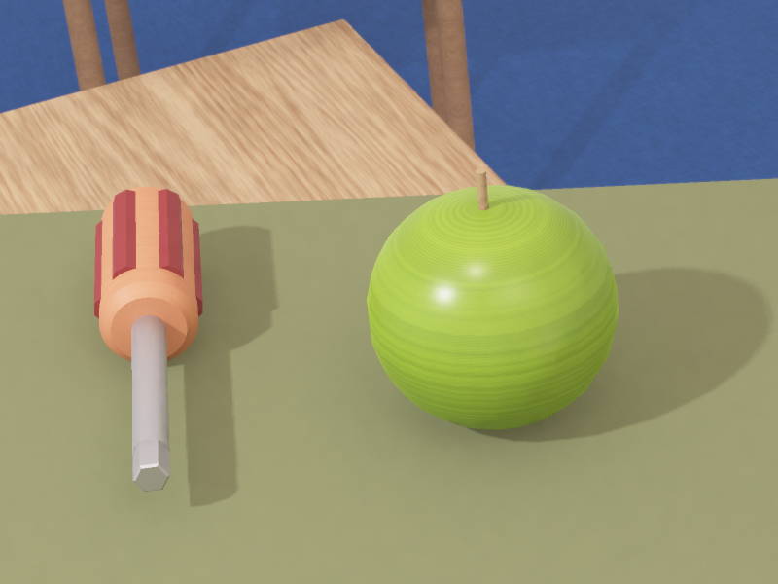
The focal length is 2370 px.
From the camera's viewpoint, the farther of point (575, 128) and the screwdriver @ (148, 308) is point (575, 128).
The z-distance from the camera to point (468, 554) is 21.4 in.
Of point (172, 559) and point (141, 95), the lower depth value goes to point (172, 559).
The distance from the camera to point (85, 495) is 22.7 in.
